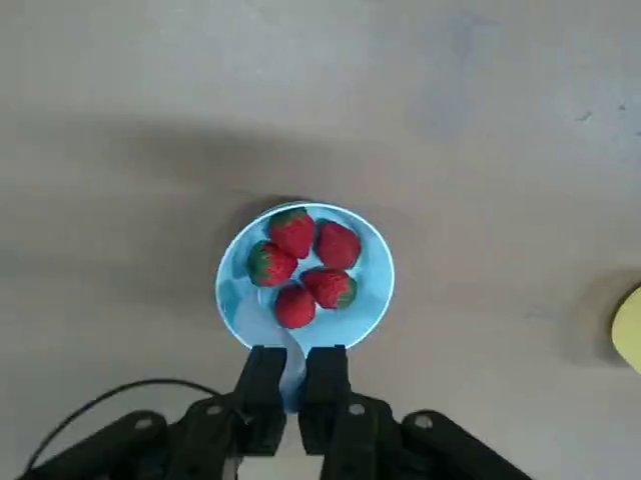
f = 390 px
Q1. Please estimate how far point (560, 290) lies from point (255, 362). Give it in cm.
A1. 34.4 centimetres

Q2. What's the depth of point (508, 81) in this frame (cm)?
A2. 28.2 centimetres

Q3. distance camera point (560, 290)
Give it in cm.
A3. 36.8 centimetres

